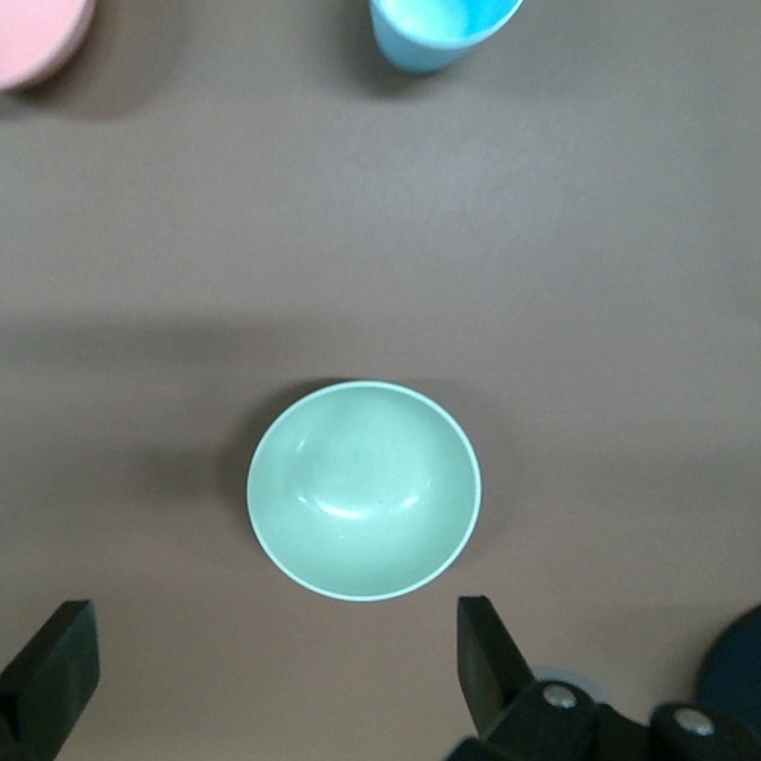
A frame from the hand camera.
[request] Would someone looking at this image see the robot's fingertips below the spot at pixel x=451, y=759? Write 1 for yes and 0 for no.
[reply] 0.
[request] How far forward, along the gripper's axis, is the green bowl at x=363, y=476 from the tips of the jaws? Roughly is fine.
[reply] 9 in.
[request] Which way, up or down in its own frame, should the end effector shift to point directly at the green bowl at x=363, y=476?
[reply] Down.
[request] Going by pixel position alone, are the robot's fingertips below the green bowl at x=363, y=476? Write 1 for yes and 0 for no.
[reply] 1.
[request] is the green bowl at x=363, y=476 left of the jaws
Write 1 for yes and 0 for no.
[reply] 0
